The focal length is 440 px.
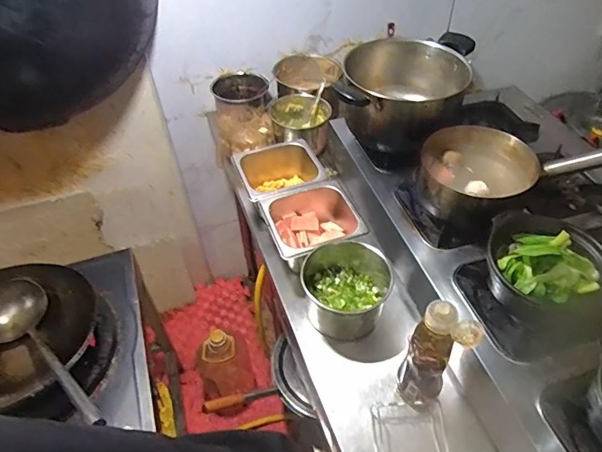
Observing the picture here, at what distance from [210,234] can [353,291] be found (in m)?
0.842

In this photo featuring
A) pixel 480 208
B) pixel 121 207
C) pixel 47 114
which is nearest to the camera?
pixel 480 208

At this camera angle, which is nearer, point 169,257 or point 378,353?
point 378,353

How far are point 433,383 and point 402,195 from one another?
0.338m

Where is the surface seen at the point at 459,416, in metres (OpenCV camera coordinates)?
(0.248, 0.298, 0.693)

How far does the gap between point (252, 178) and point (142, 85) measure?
0.390 metres

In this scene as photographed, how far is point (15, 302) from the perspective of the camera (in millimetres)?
893

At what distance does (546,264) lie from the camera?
24.73 inches

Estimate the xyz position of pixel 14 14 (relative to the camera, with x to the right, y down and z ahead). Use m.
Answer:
(-0.455, -0.337, 0.713)

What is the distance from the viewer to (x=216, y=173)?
141.1cm

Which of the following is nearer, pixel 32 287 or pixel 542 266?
pixel 542 266

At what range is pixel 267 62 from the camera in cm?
125.7

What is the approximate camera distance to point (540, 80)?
5.183ft

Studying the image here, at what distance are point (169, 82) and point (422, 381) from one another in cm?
94.3

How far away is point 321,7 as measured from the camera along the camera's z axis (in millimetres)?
1206

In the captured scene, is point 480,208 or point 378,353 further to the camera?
point 378,353

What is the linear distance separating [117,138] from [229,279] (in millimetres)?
677

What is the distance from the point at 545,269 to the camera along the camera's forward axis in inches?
24.45

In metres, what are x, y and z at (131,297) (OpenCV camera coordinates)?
(-0.366, 0.155, 0.972)

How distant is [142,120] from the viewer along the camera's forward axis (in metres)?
1.211

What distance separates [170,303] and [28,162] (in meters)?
0.662

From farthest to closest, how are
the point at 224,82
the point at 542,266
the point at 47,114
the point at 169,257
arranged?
1. the point at 169,257
2. the point at 224,82
3. the point at 47,114
4. the point at 542,266

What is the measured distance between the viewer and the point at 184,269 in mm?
1546
